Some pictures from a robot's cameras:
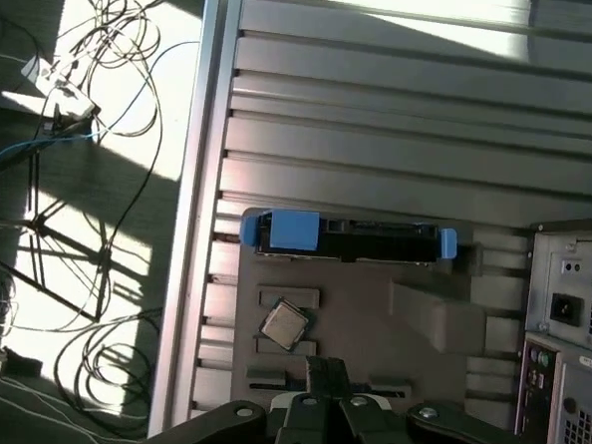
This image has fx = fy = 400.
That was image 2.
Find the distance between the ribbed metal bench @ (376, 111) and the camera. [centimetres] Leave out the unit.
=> 38.3
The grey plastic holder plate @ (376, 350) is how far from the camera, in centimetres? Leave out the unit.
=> 36.5
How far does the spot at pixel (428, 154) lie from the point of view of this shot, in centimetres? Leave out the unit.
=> 38.1
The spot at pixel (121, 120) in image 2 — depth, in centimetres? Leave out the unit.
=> 122.8
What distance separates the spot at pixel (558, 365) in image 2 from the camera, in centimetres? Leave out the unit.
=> 31.2
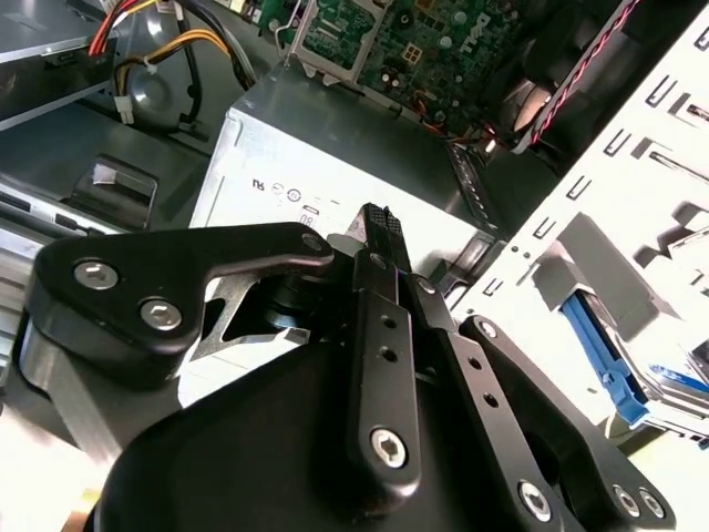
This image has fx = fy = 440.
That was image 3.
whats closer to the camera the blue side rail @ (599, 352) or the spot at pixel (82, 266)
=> spot at pixel (82, 266)
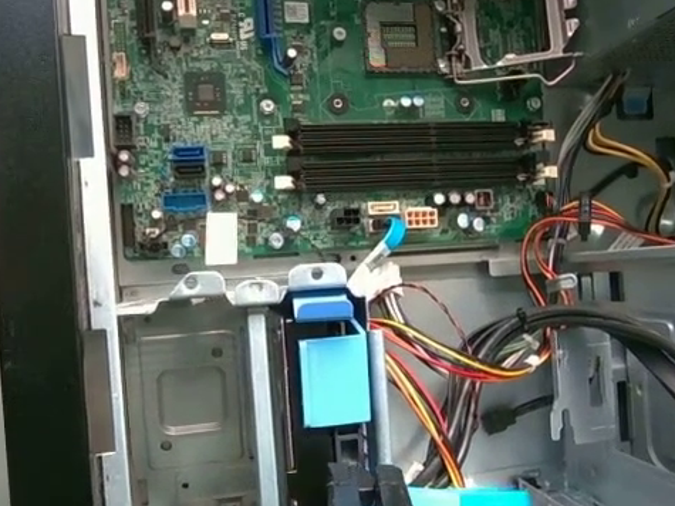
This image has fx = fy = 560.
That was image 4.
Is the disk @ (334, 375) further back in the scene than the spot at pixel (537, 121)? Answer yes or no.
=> No
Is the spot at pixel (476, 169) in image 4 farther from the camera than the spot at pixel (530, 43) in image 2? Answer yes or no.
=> No
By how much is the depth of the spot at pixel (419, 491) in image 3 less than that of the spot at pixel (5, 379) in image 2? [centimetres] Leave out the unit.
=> 112.2
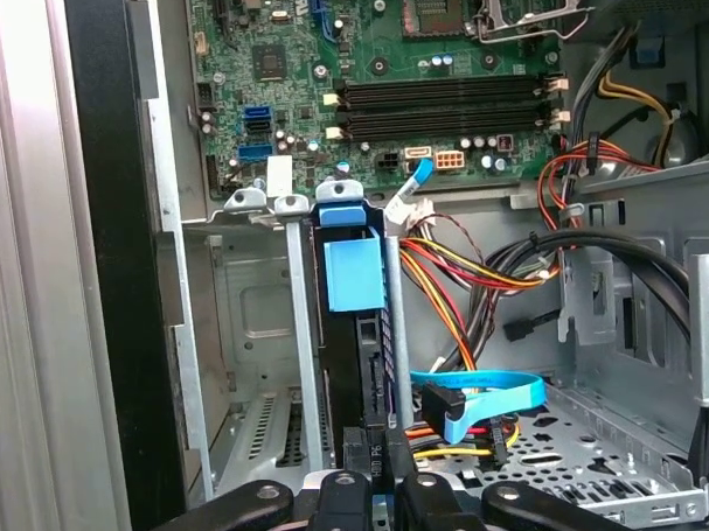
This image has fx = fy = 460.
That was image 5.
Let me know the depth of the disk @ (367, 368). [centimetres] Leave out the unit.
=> 17.8
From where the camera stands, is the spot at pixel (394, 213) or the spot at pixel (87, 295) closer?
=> spot at pixel (394, 213)
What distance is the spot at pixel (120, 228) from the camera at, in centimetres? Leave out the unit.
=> 14.7
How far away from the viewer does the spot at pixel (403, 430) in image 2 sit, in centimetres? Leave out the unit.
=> 10.4
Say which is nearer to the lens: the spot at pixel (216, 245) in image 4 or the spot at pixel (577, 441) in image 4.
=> spot at pixel (216, 245) in image 4
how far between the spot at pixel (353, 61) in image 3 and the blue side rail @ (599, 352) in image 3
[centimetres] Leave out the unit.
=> 27.5
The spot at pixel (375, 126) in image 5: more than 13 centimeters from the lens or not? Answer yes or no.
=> Yes
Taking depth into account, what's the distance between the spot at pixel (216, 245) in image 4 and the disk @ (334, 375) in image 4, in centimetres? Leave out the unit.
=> 9.7
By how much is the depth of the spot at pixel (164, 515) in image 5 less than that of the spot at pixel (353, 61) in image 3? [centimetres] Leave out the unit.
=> 13.7
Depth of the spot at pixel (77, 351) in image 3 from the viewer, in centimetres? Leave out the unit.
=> 6.9
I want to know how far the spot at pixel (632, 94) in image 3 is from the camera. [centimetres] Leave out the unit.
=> 16.3
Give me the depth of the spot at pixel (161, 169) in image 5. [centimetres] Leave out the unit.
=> 15.4
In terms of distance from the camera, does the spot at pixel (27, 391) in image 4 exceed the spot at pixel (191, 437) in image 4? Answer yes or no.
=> No
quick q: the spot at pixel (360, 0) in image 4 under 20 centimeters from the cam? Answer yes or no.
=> No
